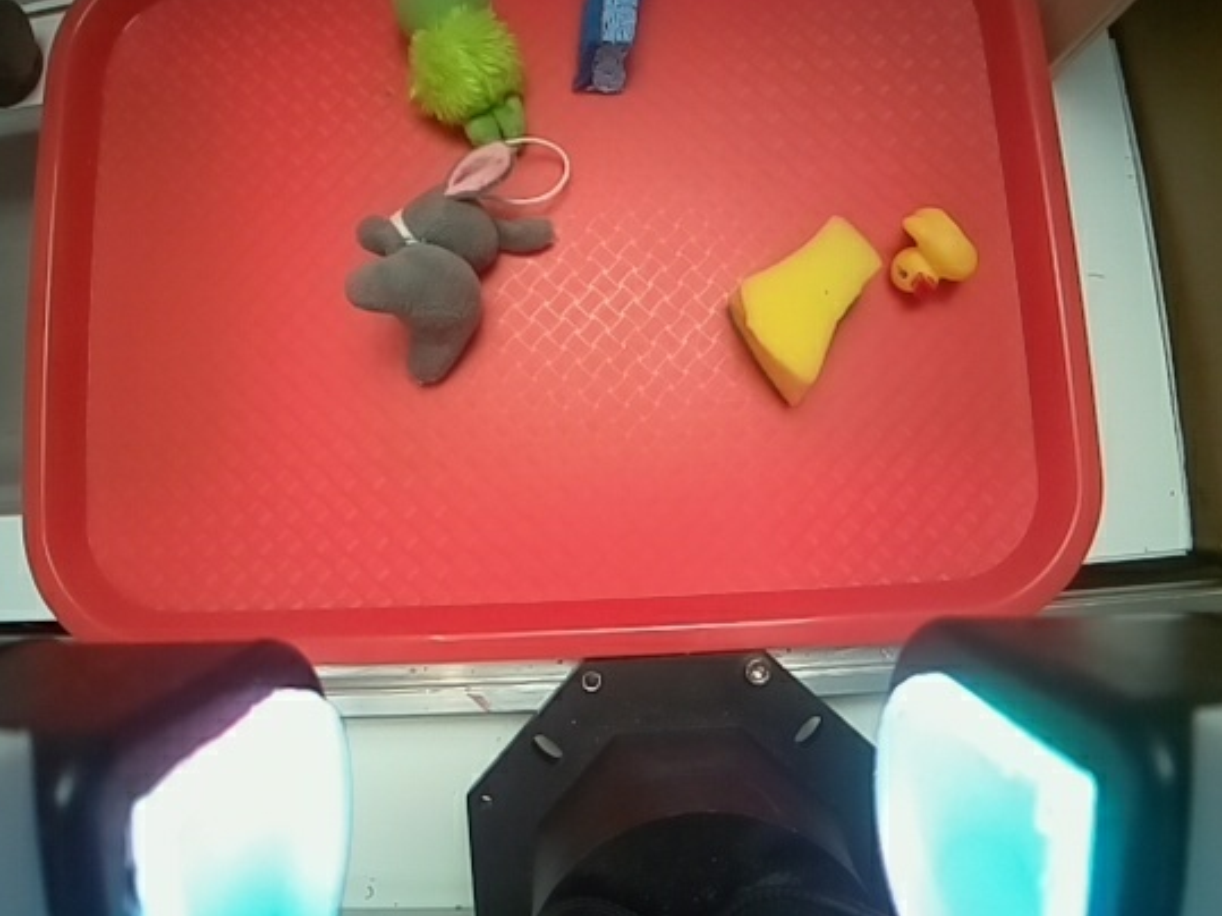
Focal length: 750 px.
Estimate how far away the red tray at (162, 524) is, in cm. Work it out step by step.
Physical span ≈ 41.1 cm
Edges: (31, 302), (1073, 254)
Apparent span = √((1073 - 31)² + (302 - 254)²) = 1043 px
Depth = focal length × physical span / apparent span = 750 × 41.1 / 1043 = 29.6 cm
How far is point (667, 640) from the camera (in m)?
0.27
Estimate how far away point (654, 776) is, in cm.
22.3
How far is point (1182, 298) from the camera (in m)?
0.29
